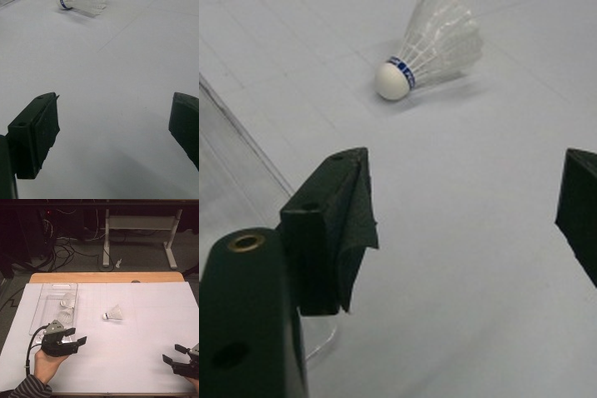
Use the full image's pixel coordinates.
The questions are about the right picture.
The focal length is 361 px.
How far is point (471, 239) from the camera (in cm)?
20.7
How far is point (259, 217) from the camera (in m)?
0.187
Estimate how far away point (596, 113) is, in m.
0.304
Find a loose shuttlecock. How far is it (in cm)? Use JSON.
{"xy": [433, 47], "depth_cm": 24.9}
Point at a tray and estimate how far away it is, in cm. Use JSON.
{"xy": [221, 150], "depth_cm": 20.7}
